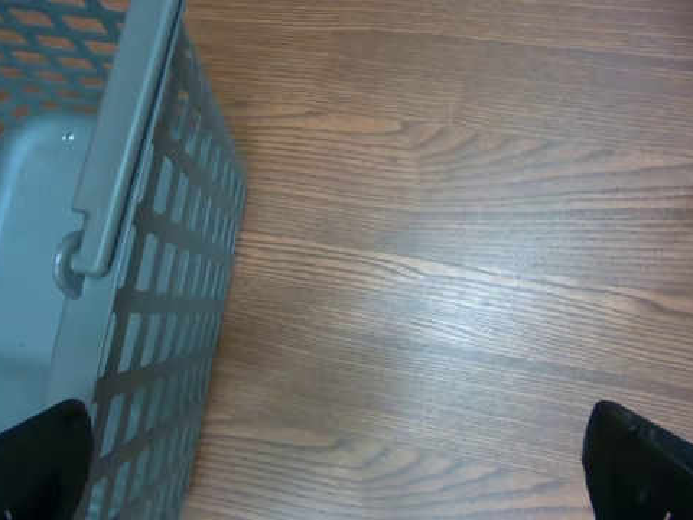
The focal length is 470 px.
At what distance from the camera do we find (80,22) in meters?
0.278

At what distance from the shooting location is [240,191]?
394mm

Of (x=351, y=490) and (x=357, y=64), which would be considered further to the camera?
(x=357, y=64)

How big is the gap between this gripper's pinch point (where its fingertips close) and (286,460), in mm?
333

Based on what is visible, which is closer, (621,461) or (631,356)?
(621,461)

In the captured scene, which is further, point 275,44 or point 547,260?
point 275,44

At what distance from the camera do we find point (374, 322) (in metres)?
0.406

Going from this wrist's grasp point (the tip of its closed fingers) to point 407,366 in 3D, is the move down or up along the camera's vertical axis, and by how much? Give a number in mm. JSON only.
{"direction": "down", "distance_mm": 56}

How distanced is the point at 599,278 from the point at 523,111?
0.160 m

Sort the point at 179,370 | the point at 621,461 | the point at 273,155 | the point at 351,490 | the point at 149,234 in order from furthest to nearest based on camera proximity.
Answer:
the point at 273,155 → the point at 351,490 → the point at 179,370 → the point at 149,234 → the point at 621,461

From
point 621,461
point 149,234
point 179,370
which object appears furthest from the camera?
point 179,370

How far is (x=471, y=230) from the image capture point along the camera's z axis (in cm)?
41.3

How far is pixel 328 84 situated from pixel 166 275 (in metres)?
0.275

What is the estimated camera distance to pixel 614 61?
42.8 centimetres

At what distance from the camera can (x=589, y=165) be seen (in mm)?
416

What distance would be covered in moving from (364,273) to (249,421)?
6.37 inches

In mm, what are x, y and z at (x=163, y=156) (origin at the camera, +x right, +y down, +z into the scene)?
(-84, -47, 211)

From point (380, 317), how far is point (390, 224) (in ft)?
0.268

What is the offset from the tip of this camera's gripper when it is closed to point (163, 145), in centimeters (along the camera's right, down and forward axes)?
(-7.7, -8.5, 11.1)

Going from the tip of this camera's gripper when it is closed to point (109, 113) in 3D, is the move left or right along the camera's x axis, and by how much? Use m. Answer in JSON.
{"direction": "left", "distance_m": 0.074}

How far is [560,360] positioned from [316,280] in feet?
0.708

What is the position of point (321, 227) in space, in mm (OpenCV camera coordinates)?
(-23, -29, 420)

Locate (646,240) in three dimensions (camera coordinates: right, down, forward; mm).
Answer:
(255, -17, 405)

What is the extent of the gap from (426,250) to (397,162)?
0.084 meters

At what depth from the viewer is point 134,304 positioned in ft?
0.641

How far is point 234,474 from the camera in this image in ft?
1.297

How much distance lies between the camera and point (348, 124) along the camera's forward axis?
431mm
